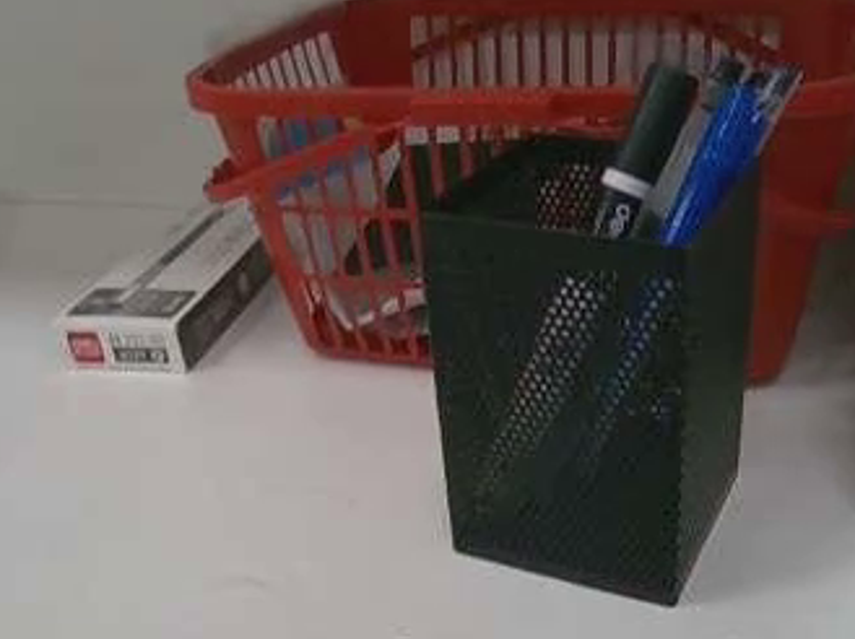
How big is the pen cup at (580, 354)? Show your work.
Physical size ≈ 12.8 cm
Edges: (562, 576), (598, 144)
Size in the image = √((598 - 562)² + (576 - 144)²) = 433 px
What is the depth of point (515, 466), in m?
0.285
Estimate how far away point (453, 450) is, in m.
0.291
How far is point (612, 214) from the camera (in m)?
0.284
